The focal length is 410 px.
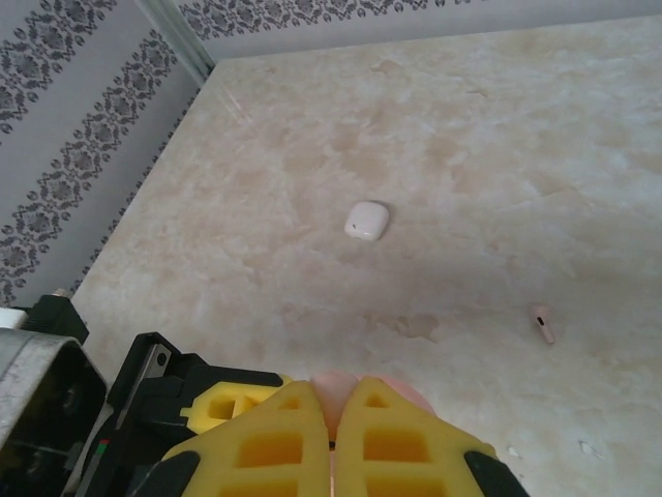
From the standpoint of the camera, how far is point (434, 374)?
0.367 meters

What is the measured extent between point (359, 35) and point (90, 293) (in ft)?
1.880

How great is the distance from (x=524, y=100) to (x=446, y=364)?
324mm

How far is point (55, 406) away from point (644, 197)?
1.509 ft

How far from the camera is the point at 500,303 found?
1.231ft

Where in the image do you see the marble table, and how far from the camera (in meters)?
(464,124), 0.490 meters

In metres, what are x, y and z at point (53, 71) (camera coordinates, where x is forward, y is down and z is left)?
(0.604, -0.271, 0.417)

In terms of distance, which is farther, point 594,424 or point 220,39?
point 220,39

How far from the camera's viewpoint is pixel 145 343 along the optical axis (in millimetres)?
183

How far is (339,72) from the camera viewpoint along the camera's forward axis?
2.064 ft

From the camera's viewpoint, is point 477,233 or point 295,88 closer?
point 477,233

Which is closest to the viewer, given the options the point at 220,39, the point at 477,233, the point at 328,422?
the point at 328,422

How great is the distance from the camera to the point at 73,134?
0.642 meters

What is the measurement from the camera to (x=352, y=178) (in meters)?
0.515

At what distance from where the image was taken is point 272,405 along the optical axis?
0.080 meters

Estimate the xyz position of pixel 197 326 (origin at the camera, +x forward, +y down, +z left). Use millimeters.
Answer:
(494, 90, 163)

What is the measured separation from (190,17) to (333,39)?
28.2cm

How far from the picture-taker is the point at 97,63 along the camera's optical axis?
658 mm
